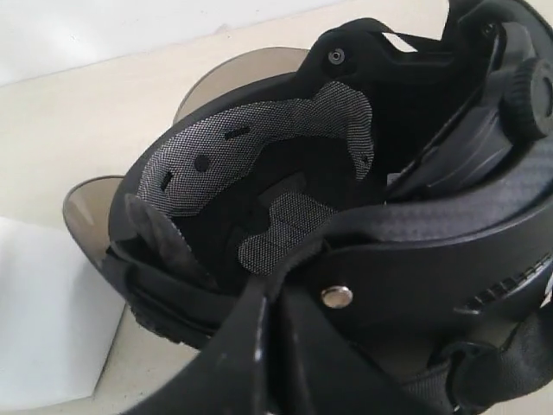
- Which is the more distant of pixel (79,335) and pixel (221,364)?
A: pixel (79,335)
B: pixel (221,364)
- A
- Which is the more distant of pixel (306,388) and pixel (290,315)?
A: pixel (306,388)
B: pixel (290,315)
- B
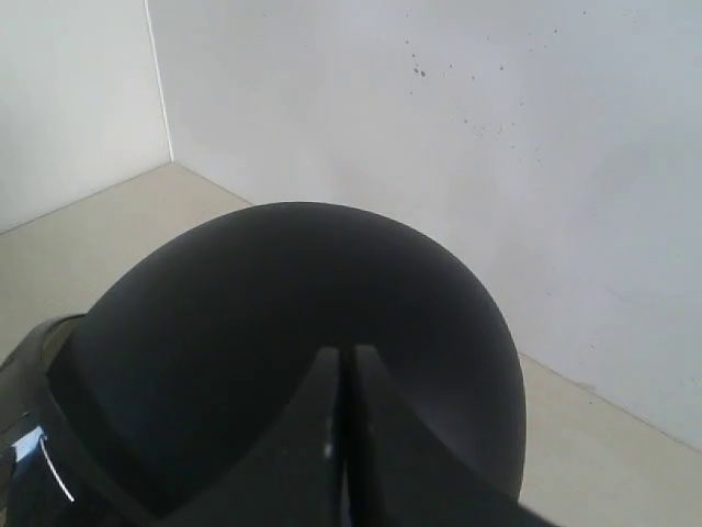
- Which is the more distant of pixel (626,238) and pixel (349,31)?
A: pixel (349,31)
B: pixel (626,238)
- A
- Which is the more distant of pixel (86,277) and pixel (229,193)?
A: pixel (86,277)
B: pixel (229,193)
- B
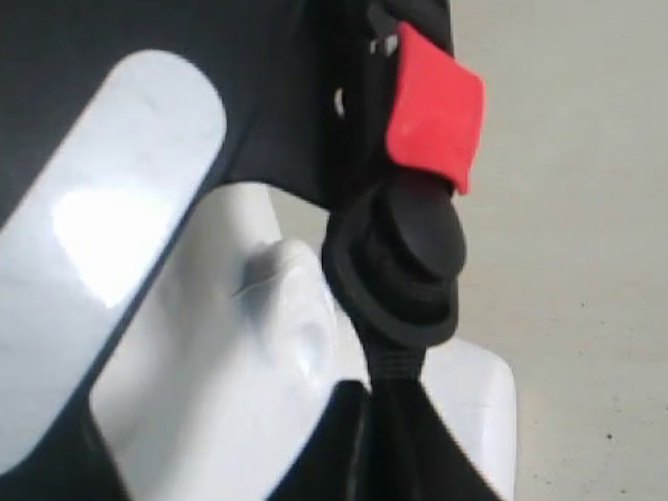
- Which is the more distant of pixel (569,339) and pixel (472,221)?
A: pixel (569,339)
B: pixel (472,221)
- B
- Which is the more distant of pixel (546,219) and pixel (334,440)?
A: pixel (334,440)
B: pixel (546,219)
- B
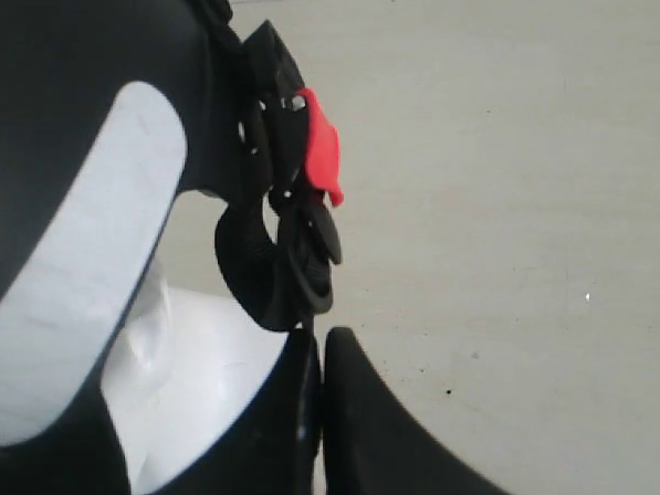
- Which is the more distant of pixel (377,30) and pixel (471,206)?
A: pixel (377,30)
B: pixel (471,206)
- A
